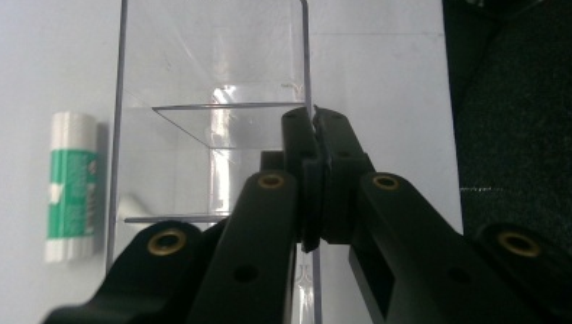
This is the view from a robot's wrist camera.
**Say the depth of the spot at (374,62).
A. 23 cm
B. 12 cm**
A

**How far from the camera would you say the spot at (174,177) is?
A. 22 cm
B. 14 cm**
A

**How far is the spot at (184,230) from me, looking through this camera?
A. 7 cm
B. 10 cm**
A

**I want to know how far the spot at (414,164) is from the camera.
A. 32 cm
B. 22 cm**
B

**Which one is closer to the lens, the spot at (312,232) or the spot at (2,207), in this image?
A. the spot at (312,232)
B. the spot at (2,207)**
A

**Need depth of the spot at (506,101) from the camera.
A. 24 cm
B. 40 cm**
A

